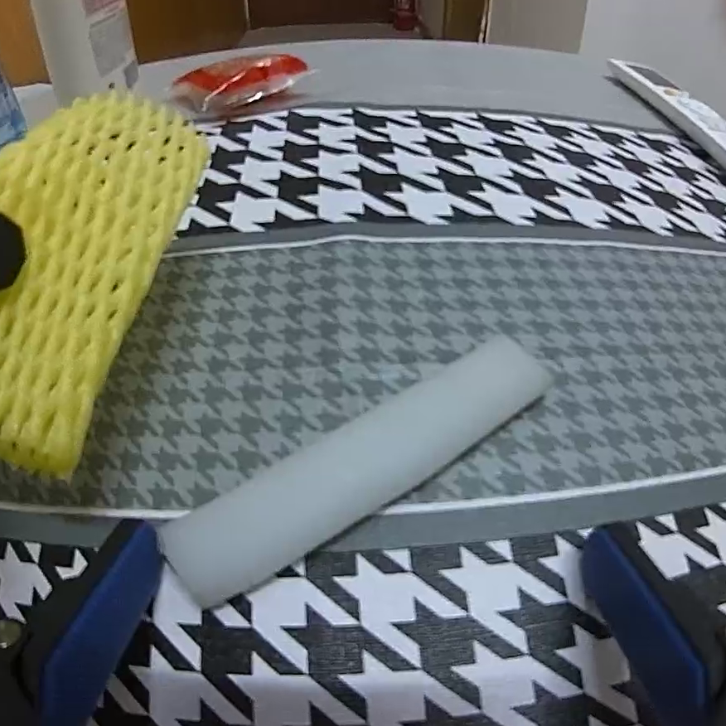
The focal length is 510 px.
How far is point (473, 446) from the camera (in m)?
0.13
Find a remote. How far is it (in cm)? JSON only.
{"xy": [694, 118], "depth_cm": 25.6}
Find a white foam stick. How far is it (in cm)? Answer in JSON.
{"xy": [229, 545], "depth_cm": 10.4}
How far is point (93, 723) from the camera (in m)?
0.08
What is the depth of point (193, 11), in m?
1.80
